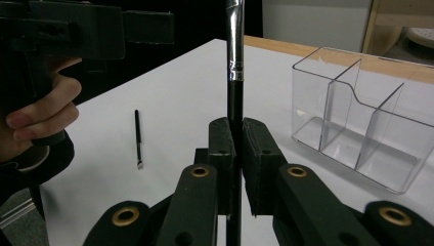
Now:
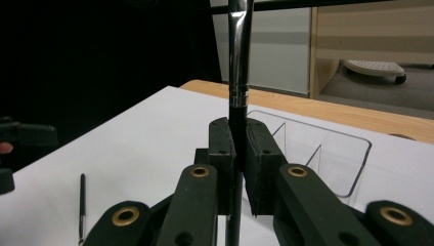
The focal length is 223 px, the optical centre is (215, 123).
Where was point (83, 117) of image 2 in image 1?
[126, 72]
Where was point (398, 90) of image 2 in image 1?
out of view
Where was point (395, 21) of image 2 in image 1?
out of view
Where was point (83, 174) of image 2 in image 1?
[137, 110]
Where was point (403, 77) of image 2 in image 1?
out of view
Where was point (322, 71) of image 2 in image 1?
[379, 41]
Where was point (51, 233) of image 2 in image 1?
[113, 154]
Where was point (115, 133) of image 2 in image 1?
[164, 78]
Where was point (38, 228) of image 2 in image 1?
[101, 149]
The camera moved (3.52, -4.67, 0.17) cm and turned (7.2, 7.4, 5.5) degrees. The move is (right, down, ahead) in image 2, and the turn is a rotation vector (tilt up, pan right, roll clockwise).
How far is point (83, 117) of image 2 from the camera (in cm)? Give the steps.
In image 1: (126, 72)
Lens distortion: small
Corrected for the turn = (126, 72) rotated by (-7.2, -7.4, -5.5) degrees = (89, 109)
Parallax in y = 109 - 117 = -8 px, too small to triangulate
Estimated depth ≈ 120.5 cm
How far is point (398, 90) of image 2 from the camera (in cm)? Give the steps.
In image 1: out of view, so can't triangulate
Estimated depth ≈ 144.7 cm
